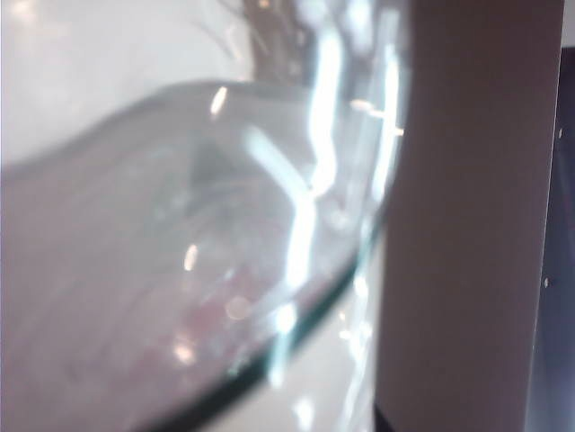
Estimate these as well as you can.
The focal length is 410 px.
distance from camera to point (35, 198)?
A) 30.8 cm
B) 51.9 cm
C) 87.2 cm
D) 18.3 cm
A) 30.8 cm
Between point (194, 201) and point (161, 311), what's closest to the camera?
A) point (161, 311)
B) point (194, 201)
A) point (161, 311)
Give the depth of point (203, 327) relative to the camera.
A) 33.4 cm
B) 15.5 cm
A) 33.4 cm
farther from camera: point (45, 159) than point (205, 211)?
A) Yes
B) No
B) No
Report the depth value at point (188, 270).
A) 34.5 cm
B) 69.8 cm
A) 34.5 cm
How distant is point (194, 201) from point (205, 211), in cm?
1.4 cm
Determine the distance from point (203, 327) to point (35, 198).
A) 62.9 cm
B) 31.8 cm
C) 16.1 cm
C) 16.1 cm
